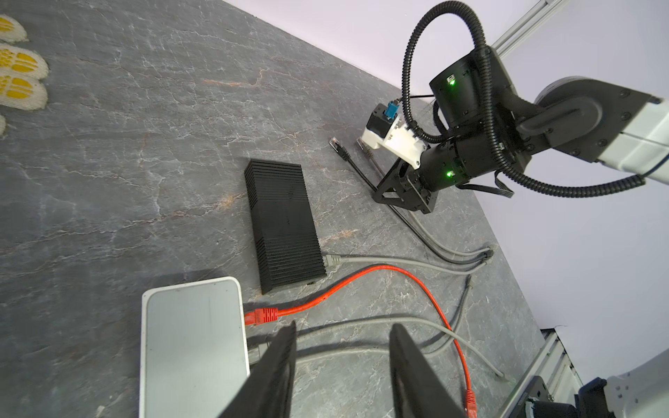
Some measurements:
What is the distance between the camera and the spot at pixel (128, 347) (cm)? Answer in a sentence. I'd estimate 17.5cm.
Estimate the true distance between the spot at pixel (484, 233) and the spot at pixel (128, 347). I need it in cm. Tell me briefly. 69.9cm or so.
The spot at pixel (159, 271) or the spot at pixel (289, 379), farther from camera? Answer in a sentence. It would be the spot at pixel (159, 271).
